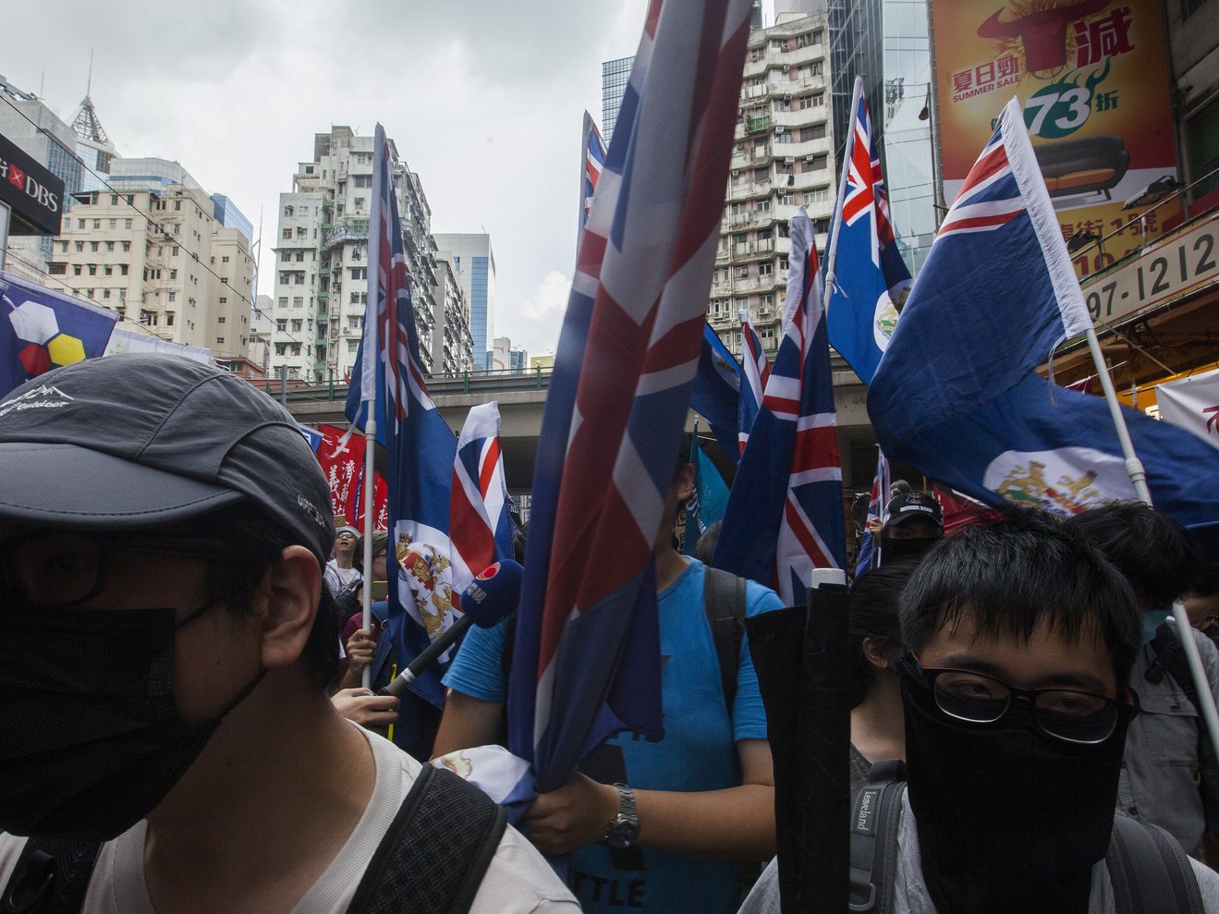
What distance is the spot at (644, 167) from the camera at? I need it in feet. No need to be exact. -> approx. 3 ft
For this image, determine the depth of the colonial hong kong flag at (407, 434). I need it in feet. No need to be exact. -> approx. 7 ft
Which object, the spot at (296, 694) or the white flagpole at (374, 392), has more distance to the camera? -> the white flagpole at (374, 392)
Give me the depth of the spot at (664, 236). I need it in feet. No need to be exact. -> approx. 3 ft
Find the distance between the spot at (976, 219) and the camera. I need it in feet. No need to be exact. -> approx. 6 ft
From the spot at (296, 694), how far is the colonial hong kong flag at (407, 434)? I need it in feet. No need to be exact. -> approx. 4 ft
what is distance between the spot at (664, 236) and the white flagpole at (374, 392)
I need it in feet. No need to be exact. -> approx. 4 ft
